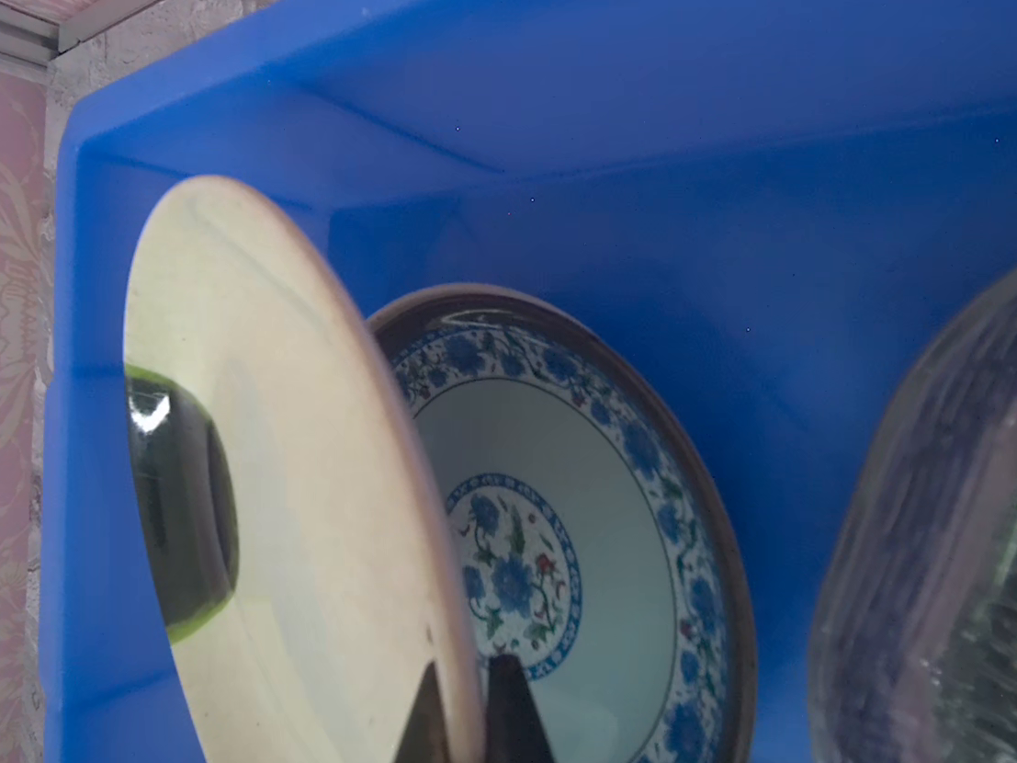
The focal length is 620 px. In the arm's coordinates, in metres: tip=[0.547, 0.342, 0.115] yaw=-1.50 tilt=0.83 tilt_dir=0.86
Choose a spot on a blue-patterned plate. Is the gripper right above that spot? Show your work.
Blue-patterned plate: pixel (605, 588)
Where the gripper would land: (646, 585)
Error right in the picture ≈ -0.011 m
Error up in the picture ≈ -0.003 m
Picture right, in the arm's axes = (cos(yaw), sin(yaw)) = (cos(-1.50), sin(-1.50)) = (0.071, -0.997)
Picture up, in the arm's axes = (-sin(yaw), cos(yaw)) = (0.997, 0.071)
Move = error right × picture right + error up × picture up = -0.011 × (0.071, -0.997) + (-0.003) × (0.997, 0.071) = (-0.004, 0.011) m
Target = tip + move = (0.547, 0.342) + (-0.004, 0.011) = (0.543, 0.353) m
Distance to move = √((-0.004)² + 0.011²) = 0.012 m
Lined up (within 0.02 m)? 0.012 < 0.02, so yes
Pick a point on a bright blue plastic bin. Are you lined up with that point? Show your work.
Bright blue plastic bin: pixel (771, 63)
Where the gripper would land: (646, 585)
Error right in the picture ≈ 0.037 m
Error up in the picture ≈ 0.100 m
Picture right, in the arm's axes = (cos(yaw), sin(yaw)) = (cos(-1.50), sin(-1.50)) = (0.071, -0.997)
Picture up, in the arm's axes = (-sin(yaw), cos(yaw)) = (0.997, 0.071)
Move = error right × picture right + error up × picture up = 0.037 × (0.071, -0.997) + 0.100 × (0.997, 0.071) = (0.102, -0.030) m
Target = tip + move = (0.547, 0.342) + (0.102, -0.030) = (0.649, 0.312) m
Distance to move = √(0.102² + (-0.030)²) = 0.106 m
Lined up (within 0.02 m)? 0.106 ≥ 0.02, so no
